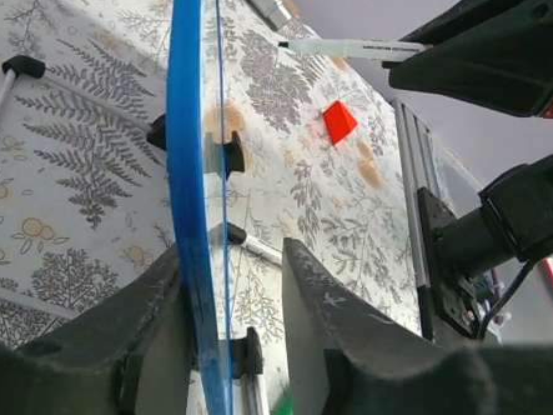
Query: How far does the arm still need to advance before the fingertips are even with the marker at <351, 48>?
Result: Around 15.5 centimeters
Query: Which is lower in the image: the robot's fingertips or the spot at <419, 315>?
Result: The spot at <419, 315>
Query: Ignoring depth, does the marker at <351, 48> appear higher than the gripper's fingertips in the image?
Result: Yes
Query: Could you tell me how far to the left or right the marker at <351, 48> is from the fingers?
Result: Right: 5.8 centimeters
